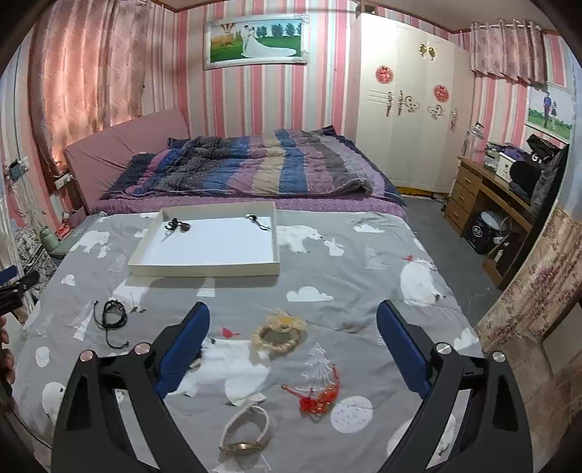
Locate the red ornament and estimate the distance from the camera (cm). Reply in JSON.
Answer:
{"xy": [320, 400], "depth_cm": 24.1}

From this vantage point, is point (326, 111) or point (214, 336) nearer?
point (214, 336)

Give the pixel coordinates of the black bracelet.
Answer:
(113, 318)

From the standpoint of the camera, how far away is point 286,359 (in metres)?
0.30

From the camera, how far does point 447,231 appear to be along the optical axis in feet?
6.36

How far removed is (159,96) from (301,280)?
2.95 meters

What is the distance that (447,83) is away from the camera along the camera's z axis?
66.41 inches

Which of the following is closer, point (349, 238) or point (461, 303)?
point (349, 238)

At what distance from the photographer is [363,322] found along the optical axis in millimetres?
348

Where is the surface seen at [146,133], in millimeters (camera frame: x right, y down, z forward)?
(-1542, -1115, 1818)

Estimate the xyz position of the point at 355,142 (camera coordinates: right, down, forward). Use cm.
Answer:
(71.8, -108.2, 227.4)

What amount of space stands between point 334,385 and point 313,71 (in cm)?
308.8

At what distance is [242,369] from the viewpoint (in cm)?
27.9

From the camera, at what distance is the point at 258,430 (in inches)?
8.13

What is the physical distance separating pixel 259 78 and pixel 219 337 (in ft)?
9.86

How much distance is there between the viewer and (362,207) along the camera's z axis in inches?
47.63

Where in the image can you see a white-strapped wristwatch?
(246, 433)

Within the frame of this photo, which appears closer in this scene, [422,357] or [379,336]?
[422,357]

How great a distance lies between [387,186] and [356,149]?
95.5 cm

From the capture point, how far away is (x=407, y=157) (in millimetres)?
2328

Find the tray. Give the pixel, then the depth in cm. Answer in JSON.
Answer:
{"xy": [204, 267], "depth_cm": 40.4}

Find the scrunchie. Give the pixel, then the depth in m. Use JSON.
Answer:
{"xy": [278, 335], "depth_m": 0.330}
